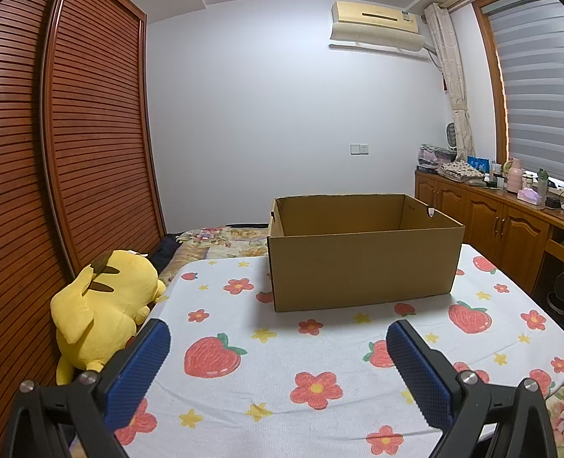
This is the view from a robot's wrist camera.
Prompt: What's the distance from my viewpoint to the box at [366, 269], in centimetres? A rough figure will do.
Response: 35 cm

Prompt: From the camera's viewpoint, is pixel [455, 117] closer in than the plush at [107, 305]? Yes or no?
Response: no

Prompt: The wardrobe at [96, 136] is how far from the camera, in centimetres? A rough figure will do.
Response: 74 cm

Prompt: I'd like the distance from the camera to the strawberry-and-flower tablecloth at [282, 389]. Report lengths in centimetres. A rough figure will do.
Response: 24 cm

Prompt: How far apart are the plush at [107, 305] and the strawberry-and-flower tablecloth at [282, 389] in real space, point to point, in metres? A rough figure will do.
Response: 0.55 m

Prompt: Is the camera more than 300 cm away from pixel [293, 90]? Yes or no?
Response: no

